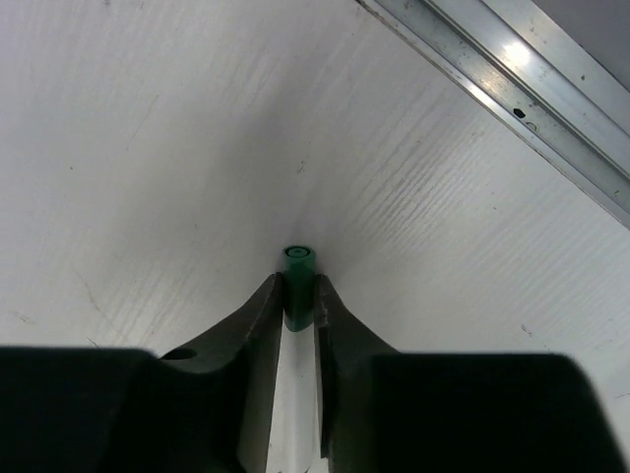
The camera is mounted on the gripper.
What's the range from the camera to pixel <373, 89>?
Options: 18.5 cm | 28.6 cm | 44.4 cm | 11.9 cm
11.9 cm
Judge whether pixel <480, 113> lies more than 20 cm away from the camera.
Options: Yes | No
No
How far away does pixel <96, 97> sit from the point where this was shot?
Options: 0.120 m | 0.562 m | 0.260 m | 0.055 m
0.120 m
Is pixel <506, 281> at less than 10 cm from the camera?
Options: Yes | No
No
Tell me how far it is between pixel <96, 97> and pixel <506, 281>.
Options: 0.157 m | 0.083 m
0.157 m
